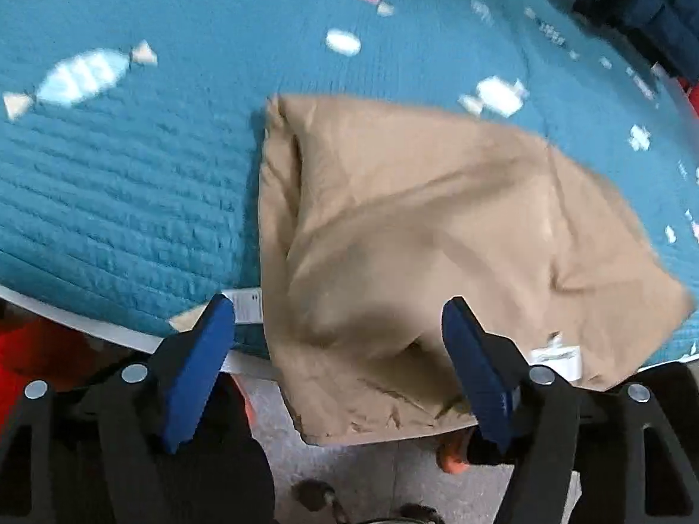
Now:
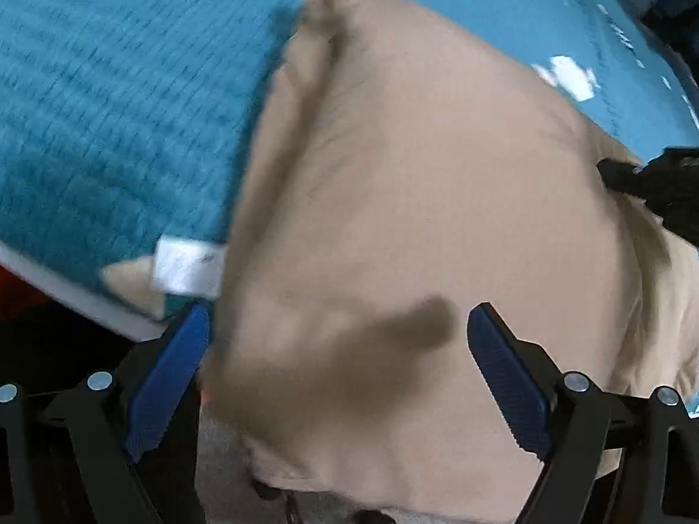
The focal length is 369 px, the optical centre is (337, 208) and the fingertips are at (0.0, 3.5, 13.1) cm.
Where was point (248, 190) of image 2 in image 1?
[263, 253]
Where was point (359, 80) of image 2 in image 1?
[323, 169]
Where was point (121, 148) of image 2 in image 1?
[167, 237]
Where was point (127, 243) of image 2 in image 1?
[185, 300]
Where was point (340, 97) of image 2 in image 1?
[312, 182]
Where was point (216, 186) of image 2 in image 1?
[237, 253]
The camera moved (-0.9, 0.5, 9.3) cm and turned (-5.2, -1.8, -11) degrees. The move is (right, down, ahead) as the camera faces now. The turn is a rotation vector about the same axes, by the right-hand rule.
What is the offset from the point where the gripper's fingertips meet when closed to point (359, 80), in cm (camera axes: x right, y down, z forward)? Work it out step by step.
Same point in image 1: (323, 169)
Lens distortion: too large to triangulate
Depth by eye ~ 14.3 cm
Right of the camera ~ 0.9 cm
Down from the camera ~ -5.2 cm
Offset = (right, down, depth) - fingertips = (0.9, -5.2, 14.3) - (0.0, 3.5, 13.1) = (0.9, -8.7, 1.2) cm
Between the fingers? no
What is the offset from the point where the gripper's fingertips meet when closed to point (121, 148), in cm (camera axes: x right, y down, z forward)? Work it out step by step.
Same point in image 1: (167, 237)
Lens distortion: too large to triangulate
Depth by eye ~ 15.6 cm
Right of the camera ~ -10.6 cm
Down from the camera ~ -2.9 cm
Offset = (right, down, depth) - fingertips = (-10.6, -2.9, 15.6) - (0.0, 3.5, 13.1) = (-10.6, -6.4, 2.5) cm
Between the fingers? no
